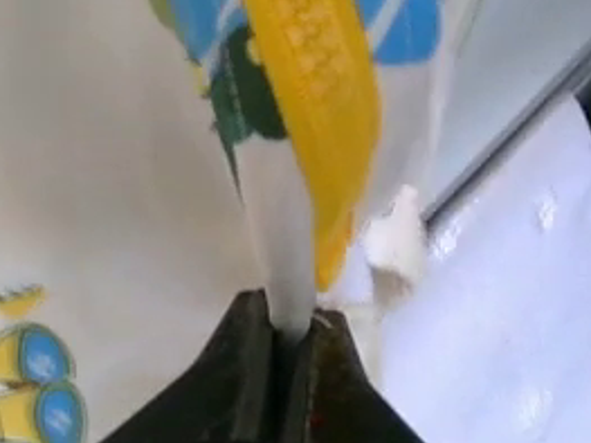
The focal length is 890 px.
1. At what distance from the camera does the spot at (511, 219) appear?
39.0 cm.
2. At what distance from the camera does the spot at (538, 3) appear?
37.2 cm.
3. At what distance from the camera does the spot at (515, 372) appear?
42.1 cm.
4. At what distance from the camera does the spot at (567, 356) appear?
44.0 cm.
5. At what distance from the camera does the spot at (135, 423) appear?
9.2 cm.
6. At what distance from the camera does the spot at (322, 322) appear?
13.0 cm.
